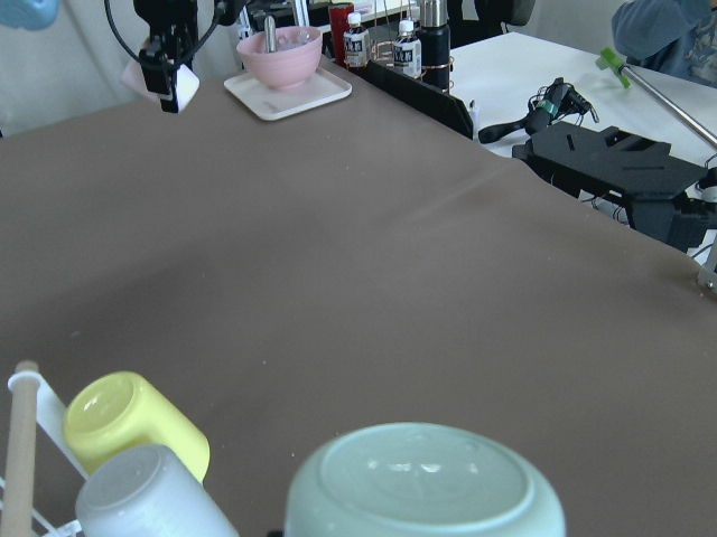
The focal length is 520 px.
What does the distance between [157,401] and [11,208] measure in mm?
777

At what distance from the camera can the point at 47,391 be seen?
1.126ft

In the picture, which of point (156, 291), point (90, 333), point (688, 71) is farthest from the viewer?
point (688, 71)

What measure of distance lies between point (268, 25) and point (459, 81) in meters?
0.51

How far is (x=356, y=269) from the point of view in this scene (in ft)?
2.18

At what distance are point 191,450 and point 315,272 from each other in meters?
0.34

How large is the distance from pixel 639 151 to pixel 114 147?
97.6 centimetres

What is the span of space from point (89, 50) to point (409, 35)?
1175 mm

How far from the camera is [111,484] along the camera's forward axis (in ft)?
0.92

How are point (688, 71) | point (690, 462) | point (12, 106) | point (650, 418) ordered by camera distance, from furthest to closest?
point (12, 106)
point (688, 71)
point (650, 418)
point (690, 462)

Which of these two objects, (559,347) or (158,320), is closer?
(559,347)

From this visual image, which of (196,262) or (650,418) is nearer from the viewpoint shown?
(650,418)

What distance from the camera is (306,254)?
0.70 m

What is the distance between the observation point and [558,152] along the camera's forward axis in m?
0.79

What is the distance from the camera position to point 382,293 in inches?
24.47

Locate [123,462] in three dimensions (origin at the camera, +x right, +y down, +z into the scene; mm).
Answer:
(-133, 111, 293)

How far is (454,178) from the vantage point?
31.76 inches

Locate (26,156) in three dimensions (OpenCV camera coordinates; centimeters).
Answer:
(-71.0, -23.6, 110.0)

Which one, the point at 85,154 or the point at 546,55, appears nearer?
the point at 85,154

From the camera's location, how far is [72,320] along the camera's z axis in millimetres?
654

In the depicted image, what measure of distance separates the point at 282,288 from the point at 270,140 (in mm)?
453

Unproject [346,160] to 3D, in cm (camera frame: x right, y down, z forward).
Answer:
(-2.3, -18.5, 90.0)

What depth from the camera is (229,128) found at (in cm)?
107.6
